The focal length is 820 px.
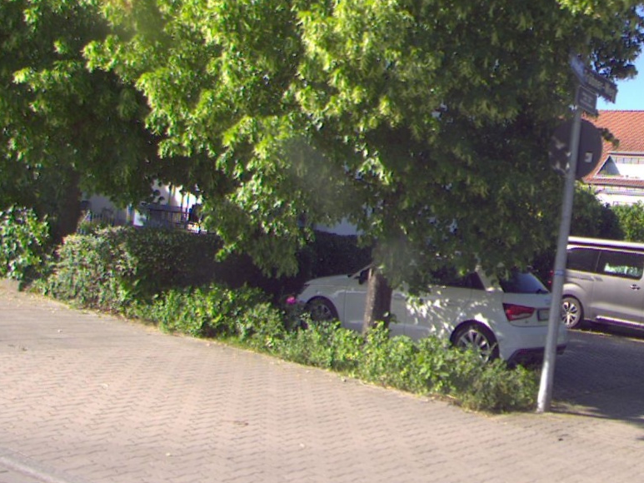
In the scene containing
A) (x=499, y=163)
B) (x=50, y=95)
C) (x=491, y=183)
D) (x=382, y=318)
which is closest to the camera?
(x=491, y=183)

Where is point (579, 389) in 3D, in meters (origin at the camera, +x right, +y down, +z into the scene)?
(3.08, 1.71, 9.47)

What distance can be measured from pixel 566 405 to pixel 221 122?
14.7ft

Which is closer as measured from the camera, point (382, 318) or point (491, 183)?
point (491, 183)

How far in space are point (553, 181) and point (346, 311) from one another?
3551 millimetres

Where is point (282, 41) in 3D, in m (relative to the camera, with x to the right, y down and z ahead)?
(-0.33, -1.80, 8.01)

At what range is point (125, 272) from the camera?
1183 centimetres

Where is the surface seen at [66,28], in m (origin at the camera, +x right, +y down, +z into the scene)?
(-3.17, -2.61, 11.55)

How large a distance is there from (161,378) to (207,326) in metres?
2.89

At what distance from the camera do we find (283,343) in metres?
9.81

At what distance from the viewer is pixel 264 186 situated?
9.22 metres

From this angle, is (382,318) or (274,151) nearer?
(274,151)

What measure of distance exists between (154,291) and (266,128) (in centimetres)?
485

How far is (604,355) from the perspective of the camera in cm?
1302

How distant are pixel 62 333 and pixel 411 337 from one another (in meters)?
4.01

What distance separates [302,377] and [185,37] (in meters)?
3.63

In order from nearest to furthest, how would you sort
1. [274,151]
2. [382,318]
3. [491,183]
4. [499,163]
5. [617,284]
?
1. [274,151]
2. [491,183]
3. [499,163]
4. [382,318]
5. [617,284]

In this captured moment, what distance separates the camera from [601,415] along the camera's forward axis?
26.1 ft

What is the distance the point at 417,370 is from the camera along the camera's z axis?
26.9 feet

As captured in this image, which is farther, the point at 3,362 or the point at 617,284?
the point at 617,284

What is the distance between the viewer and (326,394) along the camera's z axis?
7808mm

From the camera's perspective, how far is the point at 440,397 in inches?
318

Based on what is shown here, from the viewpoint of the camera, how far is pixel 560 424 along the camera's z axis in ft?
24.6
